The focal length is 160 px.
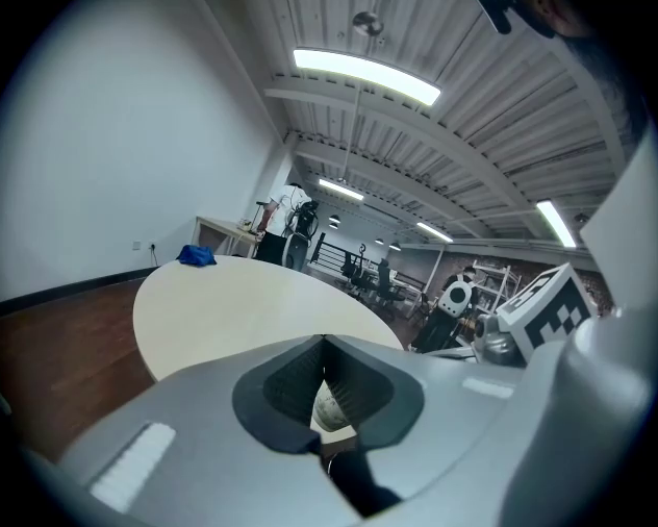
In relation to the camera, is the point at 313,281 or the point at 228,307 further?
the point at 313,281

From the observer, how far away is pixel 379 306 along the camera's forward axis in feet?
10.86

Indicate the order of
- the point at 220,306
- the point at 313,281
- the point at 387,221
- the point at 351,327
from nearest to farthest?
the point at 220,306
the point at 351,327
the point at 313,281
the point at 387,221

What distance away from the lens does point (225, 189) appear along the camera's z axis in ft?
5.94

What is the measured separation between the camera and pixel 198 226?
1.59 meters

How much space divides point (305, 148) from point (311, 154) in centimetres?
20.5

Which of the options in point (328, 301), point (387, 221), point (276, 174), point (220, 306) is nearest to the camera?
point (220, 306)

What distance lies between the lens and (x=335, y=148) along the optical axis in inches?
103.77

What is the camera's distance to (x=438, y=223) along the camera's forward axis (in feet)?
11.87

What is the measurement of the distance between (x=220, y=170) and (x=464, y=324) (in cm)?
388.7

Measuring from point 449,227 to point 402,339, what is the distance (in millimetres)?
3192

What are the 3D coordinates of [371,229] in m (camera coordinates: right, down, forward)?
(1.201, -0.965, 4.336)

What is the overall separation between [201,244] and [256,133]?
178.8cm

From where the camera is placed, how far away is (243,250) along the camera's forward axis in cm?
263.0

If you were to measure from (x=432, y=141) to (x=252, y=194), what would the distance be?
278.2cm

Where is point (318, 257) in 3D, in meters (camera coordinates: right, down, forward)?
(-0.324, -0.170, 4.610)

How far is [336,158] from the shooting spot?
2.67 meters

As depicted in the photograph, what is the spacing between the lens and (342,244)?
14.726ft

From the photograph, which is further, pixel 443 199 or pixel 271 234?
pixel 443 199

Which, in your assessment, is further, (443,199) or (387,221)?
(387,221)

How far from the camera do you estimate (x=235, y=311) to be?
14.90 inches

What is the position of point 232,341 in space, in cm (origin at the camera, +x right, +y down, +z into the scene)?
(-20.2, 16.4, 28.0)

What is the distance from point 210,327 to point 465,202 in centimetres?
389.5
